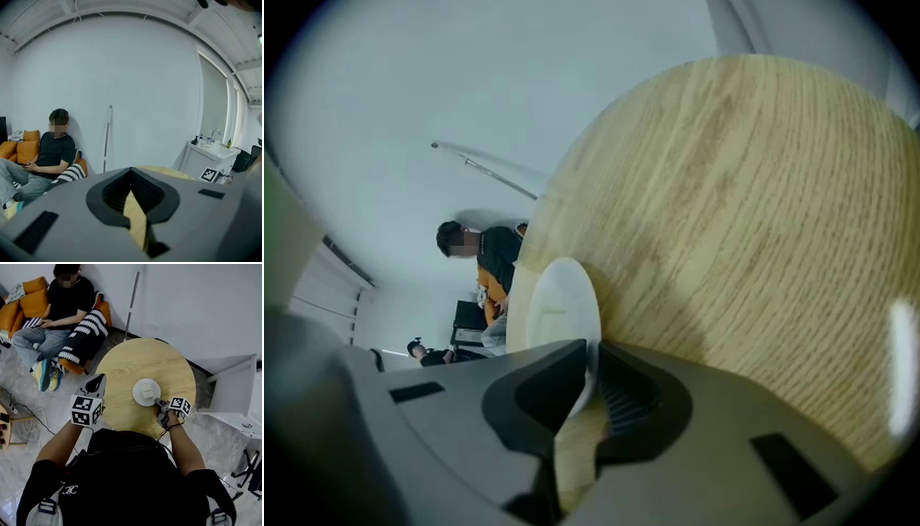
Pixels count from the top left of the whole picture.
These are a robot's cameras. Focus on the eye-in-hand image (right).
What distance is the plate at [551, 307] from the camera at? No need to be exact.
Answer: The camera is 16 cm from the plate at [551, 307].
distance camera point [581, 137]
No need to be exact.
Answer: 24 cm.
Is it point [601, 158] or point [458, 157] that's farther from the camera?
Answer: It would be point [458, 157].
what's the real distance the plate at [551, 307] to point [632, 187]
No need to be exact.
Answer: They're about 14 cm apart.
